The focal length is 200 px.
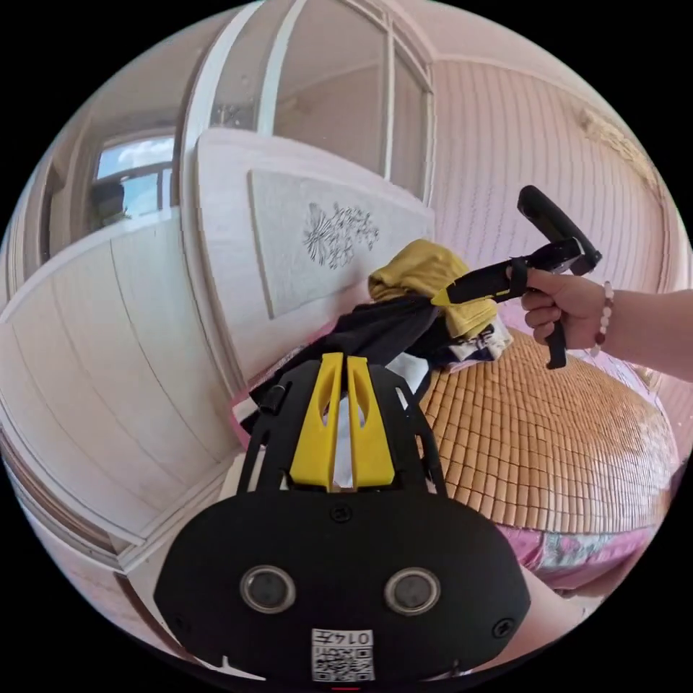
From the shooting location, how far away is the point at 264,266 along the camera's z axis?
47.1 cm

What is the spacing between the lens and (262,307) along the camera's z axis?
0.507m

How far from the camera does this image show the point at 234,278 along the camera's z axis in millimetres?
420

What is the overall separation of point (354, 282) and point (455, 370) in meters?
0.526

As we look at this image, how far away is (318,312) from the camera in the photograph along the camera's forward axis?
0.698 metres

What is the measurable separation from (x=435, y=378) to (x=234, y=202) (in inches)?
28.18

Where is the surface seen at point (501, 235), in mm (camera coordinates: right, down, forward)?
(1547, -1209, 1523)

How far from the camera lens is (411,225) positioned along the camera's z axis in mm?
1241

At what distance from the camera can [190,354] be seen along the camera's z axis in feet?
1.598

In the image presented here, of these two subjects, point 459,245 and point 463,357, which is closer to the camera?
point 463,357

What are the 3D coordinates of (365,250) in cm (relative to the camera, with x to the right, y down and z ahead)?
(6.6, -45.4, 82.9)

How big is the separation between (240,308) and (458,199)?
2.279 metres

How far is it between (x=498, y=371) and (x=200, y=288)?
958 mm

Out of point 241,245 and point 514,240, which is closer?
point 241,245

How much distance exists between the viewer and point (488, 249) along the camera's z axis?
168.4 cm

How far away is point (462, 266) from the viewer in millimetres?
582

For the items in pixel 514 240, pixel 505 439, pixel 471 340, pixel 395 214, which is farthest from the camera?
pixel 514 240

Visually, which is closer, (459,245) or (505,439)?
(505,439)

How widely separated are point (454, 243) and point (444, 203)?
17.91 inches

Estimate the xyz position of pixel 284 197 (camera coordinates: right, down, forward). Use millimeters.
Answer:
(-178, -422, 436)

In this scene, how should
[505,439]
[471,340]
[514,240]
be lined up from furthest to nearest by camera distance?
[514,240] > [471,340] > [505,439]

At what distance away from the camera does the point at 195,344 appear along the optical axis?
19.20 inches

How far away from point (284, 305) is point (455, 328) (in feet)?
1.558
